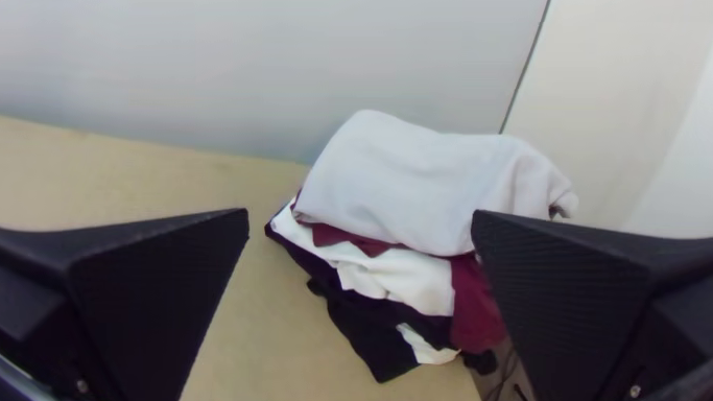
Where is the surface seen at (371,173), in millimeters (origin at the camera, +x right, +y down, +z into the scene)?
(15, -27, 371)

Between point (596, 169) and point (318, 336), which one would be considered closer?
point (318, 336)

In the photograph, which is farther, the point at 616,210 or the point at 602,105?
the point at 616,210

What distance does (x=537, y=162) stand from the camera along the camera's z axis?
1.078 feet

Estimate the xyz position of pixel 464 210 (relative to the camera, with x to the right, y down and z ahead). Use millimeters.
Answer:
(100, 12, 328)

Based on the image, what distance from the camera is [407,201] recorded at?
348 mm

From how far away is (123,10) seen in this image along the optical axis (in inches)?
18.03

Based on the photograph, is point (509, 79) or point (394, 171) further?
point (509, 79)

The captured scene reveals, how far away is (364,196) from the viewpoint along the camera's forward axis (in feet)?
1.163

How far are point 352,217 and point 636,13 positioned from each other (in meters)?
0.778

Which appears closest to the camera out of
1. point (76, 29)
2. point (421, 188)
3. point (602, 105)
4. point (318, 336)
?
point (421, 188)

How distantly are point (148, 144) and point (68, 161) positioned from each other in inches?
6.38

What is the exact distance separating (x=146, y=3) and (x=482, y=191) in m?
0.586

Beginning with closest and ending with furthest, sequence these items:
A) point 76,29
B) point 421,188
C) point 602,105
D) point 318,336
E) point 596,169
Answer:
point 421,188 → point 318,336 → point 76,29 → point 602,105 → point 596,169

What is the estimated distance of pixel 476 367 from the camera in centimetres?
38.6

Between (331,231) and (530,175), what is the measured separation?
20.8 centimetres

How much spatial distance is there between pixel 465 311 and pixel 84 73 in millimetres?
728

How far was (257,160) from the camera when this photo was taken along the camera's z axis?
624 mm

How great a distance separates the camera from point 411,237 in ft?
1.083

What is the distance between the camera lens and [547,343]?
0.226 ft

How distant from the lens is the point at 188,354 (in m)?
0.075

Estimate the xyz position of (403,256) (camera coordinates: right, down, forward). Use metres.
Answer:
(0.045, 0.055, 0.343)

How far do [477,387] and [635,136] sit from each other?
793 millimetres
